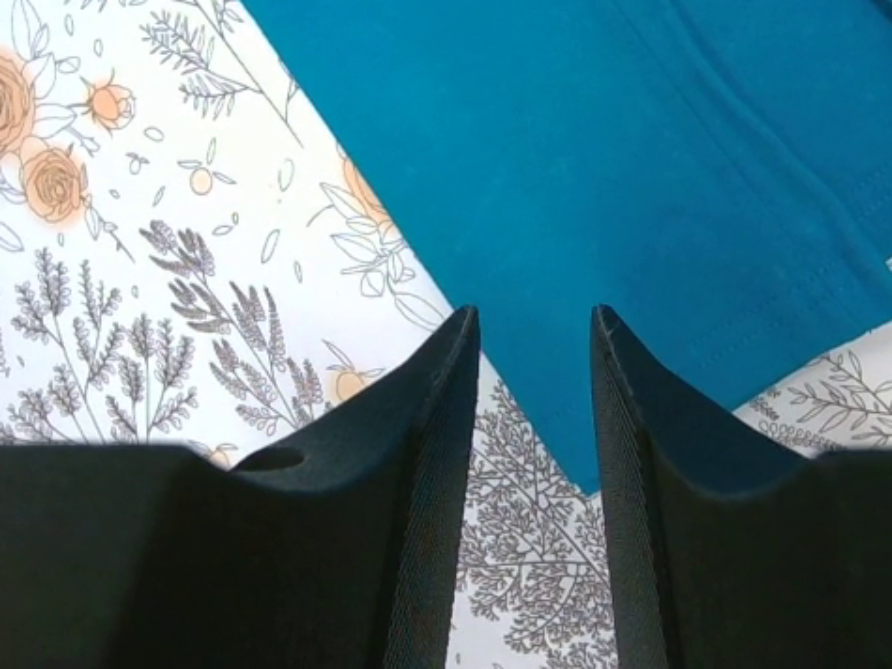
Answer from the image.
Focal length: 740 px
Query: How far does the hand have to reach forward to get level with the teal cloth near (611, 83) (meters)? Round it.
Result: 0.09
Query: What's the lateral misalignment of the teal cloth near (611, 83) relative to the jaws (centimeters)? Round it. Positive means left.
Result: -2
